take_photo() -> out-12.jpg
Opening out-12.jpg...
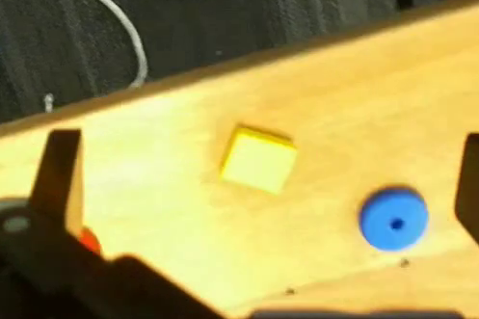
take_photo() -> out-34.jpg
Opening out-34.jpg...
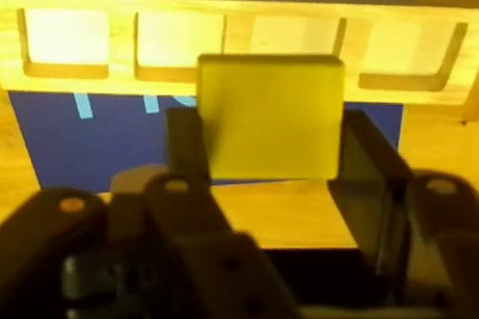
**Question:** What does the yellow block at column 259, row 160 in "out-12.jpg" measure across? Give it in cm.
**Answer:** About 3.6 cm

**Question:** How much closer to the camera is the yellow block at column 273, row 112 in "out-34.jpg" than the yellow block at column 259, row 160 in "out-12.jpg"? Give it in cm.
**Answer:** 20.5 cm

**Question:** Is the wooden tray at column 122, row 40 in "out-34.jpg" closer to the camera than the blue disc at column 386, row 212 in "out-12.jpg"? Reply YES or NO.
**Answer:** YES

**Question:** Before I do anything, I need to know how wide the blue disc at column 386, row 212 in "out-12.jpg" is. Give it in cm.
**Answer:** About 3.7 cm

